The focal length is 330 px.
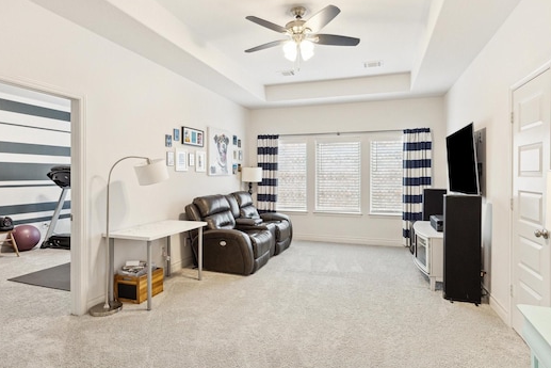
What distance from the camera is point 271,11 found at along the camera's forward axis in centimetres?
342

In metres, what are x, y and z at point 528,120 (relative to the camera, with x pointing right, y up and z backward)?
(1.95, 0.49, -2.54)

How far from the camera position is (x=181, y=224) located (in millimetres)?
4021

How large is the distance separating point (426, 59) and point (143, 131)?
3.49 m

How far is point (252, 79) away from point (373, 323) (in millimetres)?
4254

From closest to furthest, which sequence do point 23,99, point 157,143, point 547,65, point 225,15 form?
point 547,65 → point 225,15 → point 157,143 → point 23,99

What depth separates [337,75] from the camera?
5.52 m

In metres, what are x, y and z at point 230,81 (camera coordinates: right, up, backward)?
(-0.67, 1.53, -4.92)

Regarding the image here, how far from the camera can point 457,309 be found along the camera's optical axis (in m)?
3.23

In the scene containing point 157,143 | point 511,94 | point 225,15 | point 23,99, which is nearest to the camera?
point 511,94

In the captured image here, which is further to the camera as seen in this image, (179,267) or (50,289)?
(179,267)

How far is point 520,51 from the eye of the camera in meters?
2.64

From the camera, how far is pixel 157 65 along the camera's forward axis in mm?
4150

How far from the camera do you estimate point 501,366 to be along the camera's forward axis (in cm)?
227

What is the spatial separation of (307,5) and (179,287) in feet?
11.1

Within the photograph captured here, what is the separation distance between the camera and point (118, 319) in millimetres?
3016

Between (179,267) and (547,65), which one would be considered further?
(179,267)

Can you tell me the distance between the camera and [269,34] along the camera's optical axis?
3.96 meters

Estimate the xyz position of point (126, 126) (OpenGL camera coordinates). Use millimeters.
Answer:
(-1654, 638, -3651)

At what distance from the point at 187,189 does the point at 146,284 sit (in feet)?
5.62

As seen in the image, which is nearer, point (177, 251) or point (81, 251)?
point (81, 251)

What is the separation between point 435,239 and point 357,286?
1042mm

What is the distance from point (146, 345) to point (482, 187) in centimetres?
364
